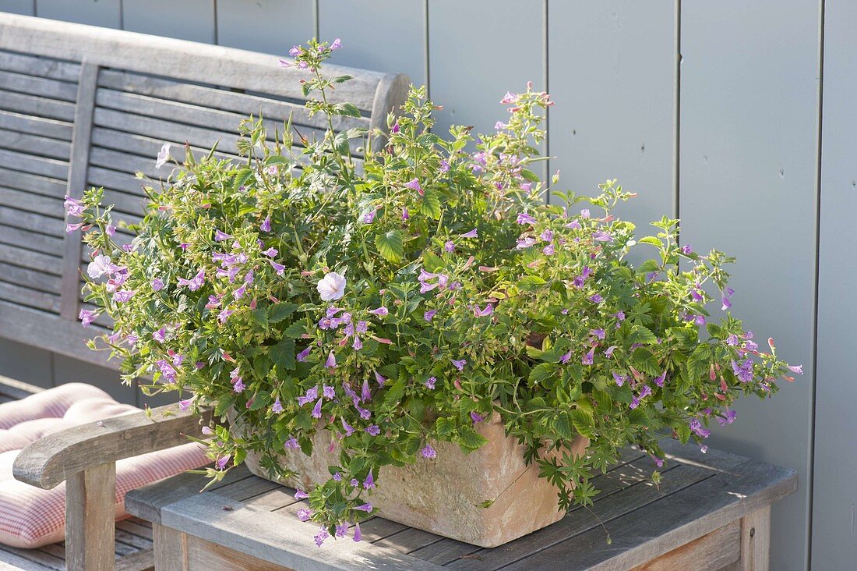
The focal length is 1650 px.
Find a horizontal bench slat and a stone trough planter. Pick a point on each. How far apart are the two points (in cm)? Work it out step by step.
Horizontal bench slat: pixel (220, 101), depth ≈ 282.6 cm
Stone trough planter: pixel (448, 487), depth ≈ 203.0 cm
Gap in the image plane ≈ 68.0 cm
Depth gap = 282.6 − 203.0 = 79.6 cm
Total distance = √(gap in the image plane² + depth gap²) = √(68.0² + 79.6²) = 104.7 cm
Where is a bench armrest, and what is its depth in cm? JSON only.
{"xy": [104, 444], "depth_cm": 224.8}
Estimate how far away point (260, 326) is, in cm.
199.5
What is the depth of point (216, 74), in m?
2.832
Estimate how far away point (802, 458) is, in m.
2.341
